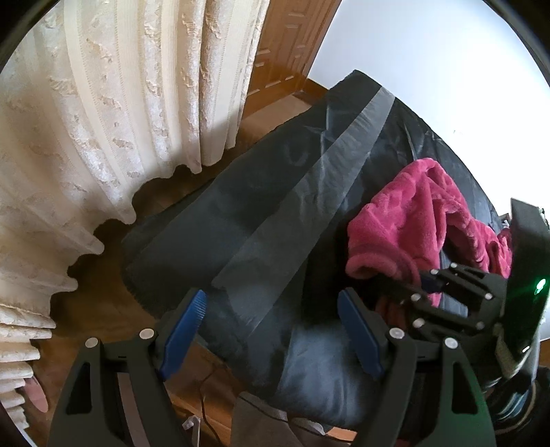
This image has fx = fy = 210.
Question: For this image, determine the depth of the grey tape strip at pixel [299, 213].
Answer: Looks like 18.7cm.

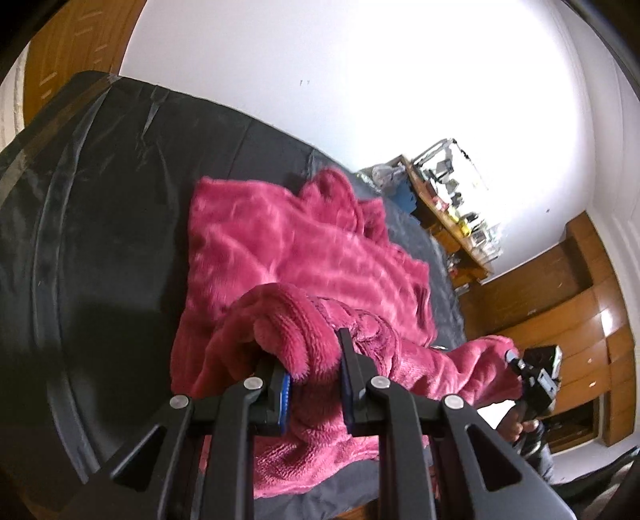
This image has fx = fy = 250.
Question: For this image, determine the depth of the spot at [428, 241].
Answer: Looks like 74.3cm.

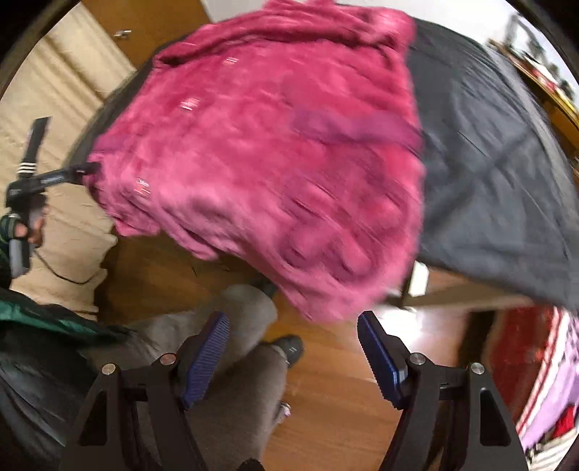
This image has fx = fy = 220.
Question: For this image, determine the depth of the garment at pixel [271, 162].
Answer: Looks like 14.8cm.

